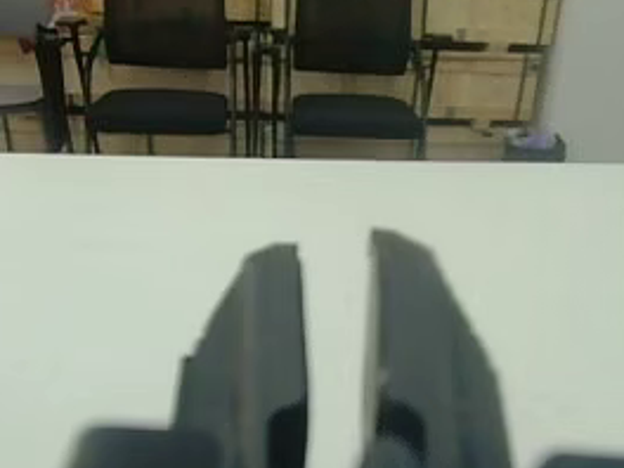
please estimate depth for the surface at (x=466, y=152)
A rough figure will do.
260cm
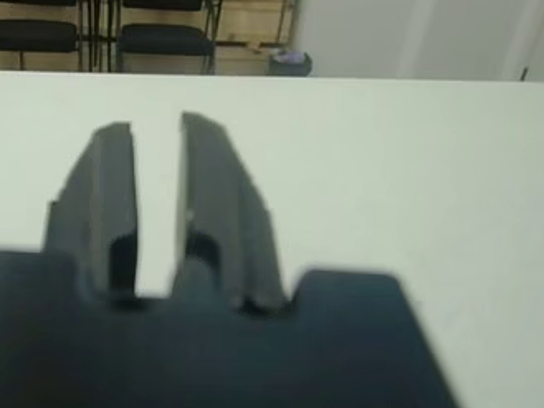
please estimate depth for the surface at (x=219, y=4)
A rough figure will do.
236cm
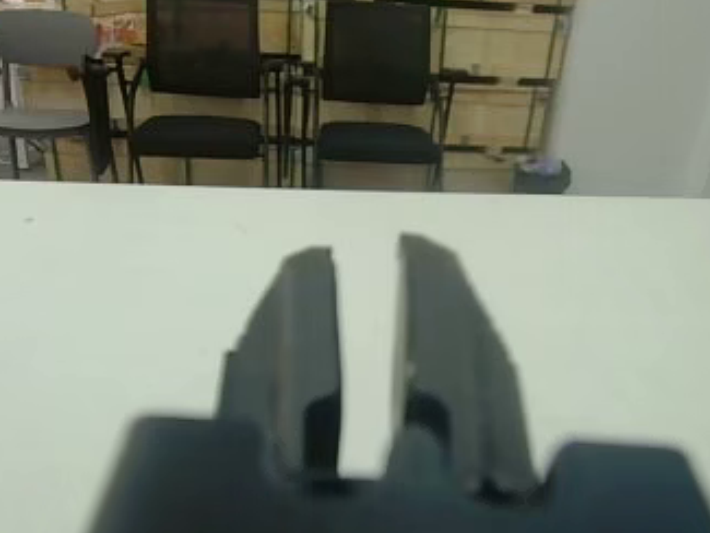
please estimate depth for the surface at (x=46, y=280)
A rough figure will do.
42cm
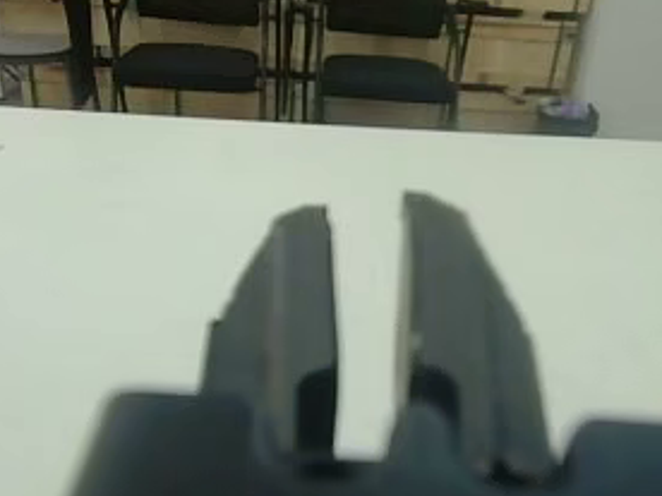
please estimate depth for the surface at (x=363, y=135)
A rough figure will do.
61cm
